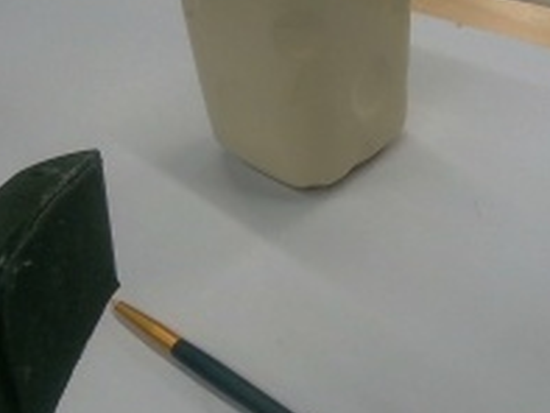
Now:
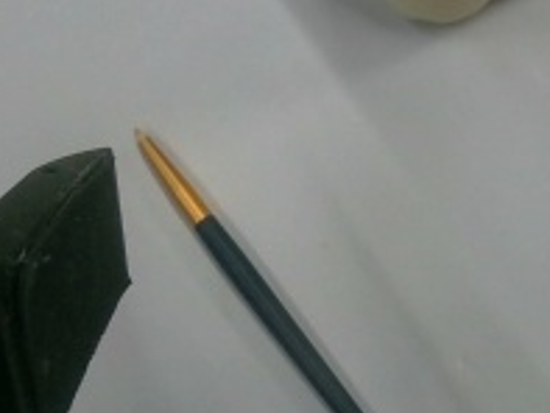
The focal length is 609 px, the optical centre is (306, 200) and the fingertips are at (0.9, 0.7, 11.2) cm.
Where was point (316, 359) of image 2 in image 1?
out of view
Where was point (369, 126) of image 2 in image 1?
[292, 259]
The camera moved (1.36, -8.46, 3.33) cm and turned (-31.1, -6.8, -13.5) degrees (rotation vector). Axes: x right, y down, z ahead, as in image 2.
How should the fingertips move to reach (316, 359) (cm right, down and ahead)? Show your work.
In image 1: out of view, so can't triangulate
Depth: about 17.0 cm
Right of the camera = (x - centre x) * depth / focal length = (316 - 306) * 17.0 / 609 = 0.3 cm
Down from the camera = (y - centre y) * depth / focal length = (359 - 200) * 17.0 / 609 = 4.4 cm
Offset = (right, down, depth) - fingertips = (0.3, 4.4, 17.0) - (0.9, 0.7, 11.2) = (-0.6, 3.7, 5.8) cm
Between the fingers? no
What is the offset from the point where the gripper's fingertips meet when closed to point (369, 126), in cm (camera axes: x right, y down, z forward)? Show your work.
In image 1: (292, 259)
Lens distortion: small
Without the rotation = (292, 259) rotated by (31.1, 6.8, 13.5) degrees = (396, -85)
Parallax in y = -85 - 126 = -211 px
Pixels from centre = -85 - 200 = -285 px
Depth = (focal length * move down - pixels from centre * move ahead) / parallax = (609 * (-8.46) - (-285) * 3.33) / (-211) = (-5152.14 - (-949.05)) / (-211) = -4203.09 / (-211) = 19.9 cm
Right of the camera = (x - centre x) * depth / focal length = (369 - 306) * 19.9 / 609 = 2.1 cm
Down from the camera = (y - centre y) * depth / focal length = (126 - 200) * 19.9 / 609 = -2.4 cm
Offset = (right, down, depth) - fingertips = (2.1, -2.4, 19.9) - (0.9, 0.7, 11.2) = (1.2, -3.1, 8.7) cm
Between the fingers? no
